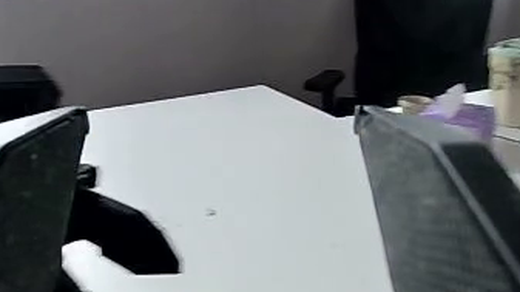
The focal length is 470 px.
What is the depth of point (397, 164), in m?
0.083
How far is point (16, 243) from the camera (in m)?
0.073
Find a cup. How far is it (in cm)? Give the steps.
Pixel: (519, 59)
Edge pixels: (519, 39), (519, 127)
Size in pixels = 127 - 39 = 88 px
Real size ≈ 14.9 cm
Distance = focal length × real size / size in pixels = 470 × 14.9 / 88 = 79.6 cm
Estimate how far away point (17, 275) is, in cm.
7.3
